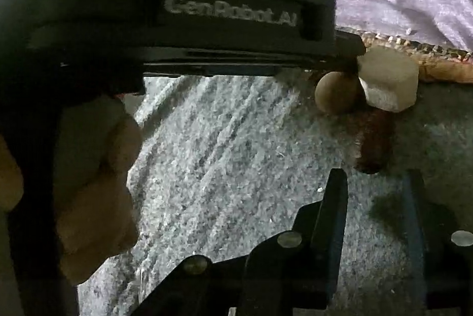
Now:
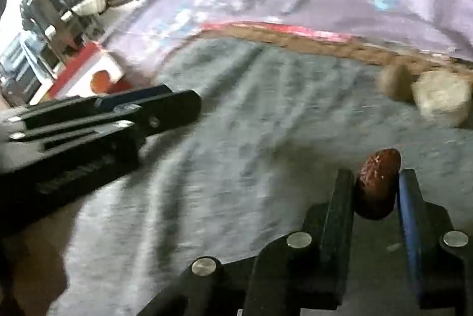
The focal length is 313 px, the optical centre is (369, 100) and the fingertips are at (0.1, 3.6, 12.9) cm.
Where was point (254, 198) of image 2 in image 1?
[198, 191]
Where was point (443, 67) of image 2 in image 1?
[395, 51]
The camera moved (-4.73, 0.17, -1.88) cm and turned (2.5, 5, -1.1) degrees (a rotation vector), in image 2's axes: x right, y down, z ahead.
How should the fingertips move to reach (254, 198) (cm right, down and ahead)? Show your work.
Match in image 1: (198, 191)
Lens distortion: too large to triangulate
Depth by eye ~ 16.4 cm
Right of the camera ~ -6.6 cm
Down from the camera ~ 5.5 cm
From the fingertips = (right, down, depth) - fingertips = (-6.6, 5.5, 16.4) - (0.1, 3.6, 12.9) = (-6.7, 1.9, 3.5) cm
Between the fingers? no
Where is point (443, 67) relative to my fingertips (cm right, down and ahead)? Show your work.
Match in image 1: (395, 51)
Lens distortion: small
Corrected for the turn = (395, 51) rotated by (-2.5, -5, 1.1) degrees = (368, 65)
Parallax in x = 368 - 443 = -75 px
Pixels from centre = 368 - 369 = -1 px
Depth = (focal length * move right - pixels from centre * move ahead) / parallax = (313 * (-4.73) - (-1) * (-1.88)) / (-75) = (-1480.49 - 1.88) / (-75) = -1482.37 / (-75) = 19.8 cm
Right of the camera ~ 4.8 cm
Down from the camera ~ -2.2 cm
From the fingertips = (right, down, depth) - fingertips = (4.8, -2.2, 19.8) - (0.1, 3.6, 12.9) = (4.7, -5.8, 6.9) cm
Between the fingers? no
